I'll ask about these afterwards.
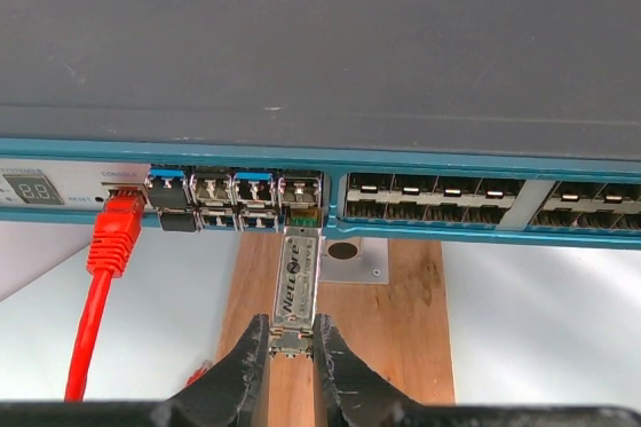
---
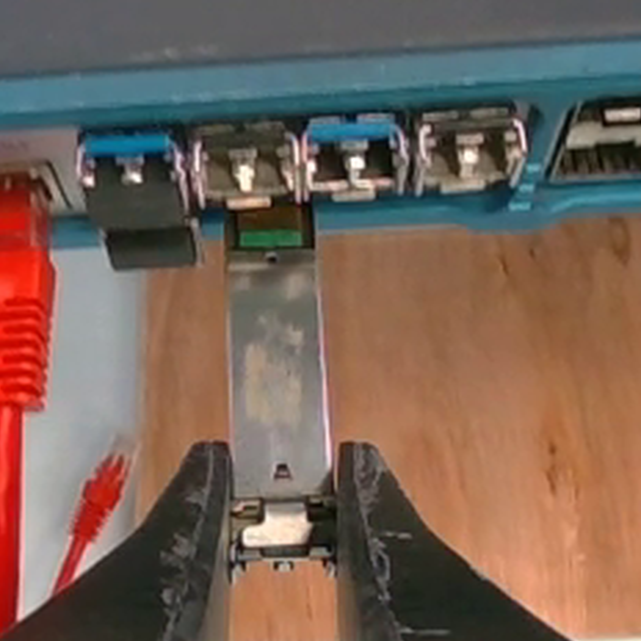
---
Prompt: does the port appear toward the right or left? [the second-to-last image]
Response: Left

